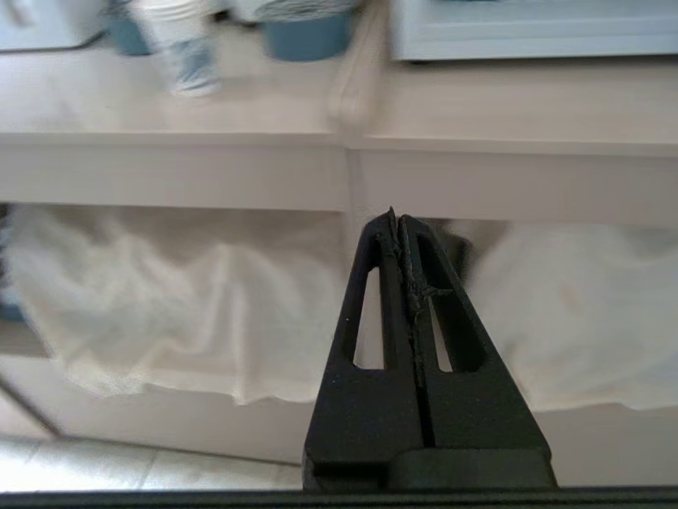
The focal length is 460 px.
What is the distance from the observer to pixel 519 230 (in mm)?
620

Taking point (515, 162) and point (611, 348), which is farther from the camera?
point (611, 348)

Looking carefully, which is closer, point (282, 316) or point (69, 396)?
point (282, 316)

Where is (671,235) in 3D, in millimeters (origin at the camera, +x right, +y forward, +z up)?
(440, 591, 25)

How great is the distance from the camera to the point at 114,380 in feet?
2.915

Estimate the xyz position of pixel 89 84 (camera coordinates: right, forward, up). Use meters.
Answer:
(-0.318, 0.599, 0.216)

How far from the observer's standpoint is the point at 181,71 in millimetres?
518

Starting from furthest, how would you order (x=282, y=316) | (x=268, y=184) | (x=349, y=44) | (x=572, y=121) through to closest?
(x=282, y=316)
(x=349, y=44)
(x=268, y=184)
(x=572, y=121)

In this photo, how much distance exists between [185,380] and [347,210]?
52.1 cm

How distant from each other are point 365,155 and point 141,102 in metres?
0.278

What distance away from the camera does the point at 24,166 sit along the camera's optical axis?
0.552 meters

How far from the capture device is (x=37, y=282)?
891mm

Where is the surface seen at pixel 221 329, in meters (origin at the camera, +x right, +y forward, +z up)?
(-0.204, 0.812, -0.130)

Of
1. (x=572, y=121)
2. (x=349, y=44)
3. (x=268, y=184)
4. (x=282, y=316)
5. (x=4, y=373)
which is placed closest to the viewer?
(x=572, y=121)

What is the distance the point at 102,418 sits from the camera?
107.0 cm

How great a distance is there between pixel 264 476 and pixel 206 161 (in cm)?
84.6

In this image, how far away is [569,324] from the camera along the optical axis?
69.4 cm

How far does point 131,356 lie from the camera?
0.886 m

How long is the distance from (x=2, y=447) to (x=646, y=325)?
149.3 cm

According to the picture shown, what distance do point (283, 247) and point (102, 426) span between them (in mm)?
710

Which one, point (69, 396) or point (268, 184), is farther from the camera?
point (69, 396)

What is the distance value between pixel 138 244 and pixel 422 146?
0.567 metres

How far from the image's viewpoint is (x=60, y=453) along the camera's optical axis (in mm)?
1190
